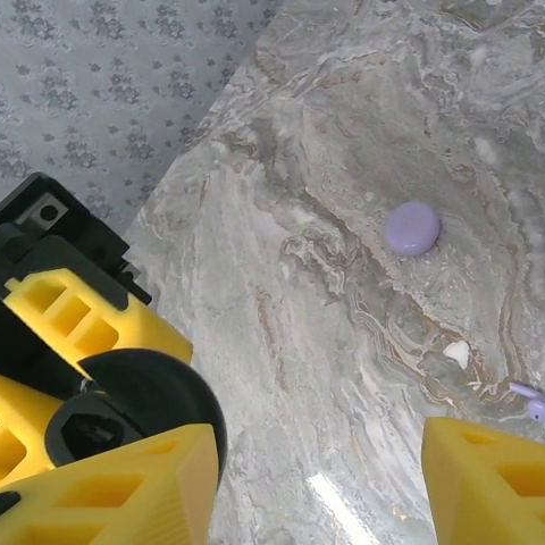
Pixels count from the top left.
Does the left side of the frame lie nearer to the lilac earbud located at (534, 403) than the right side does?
No.
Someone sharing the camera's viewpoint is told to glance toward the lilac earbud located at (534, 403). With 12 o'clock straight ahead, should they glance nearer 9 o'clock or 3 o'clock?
3 o'clock.
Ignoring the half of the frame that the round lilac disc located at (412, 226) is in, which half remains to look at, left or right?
Left.
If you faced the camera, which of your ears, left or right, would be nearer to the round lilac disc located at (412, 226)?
Left.
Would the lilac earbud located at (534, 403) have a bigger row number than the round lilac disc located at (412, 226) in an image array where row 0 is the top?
Yes.
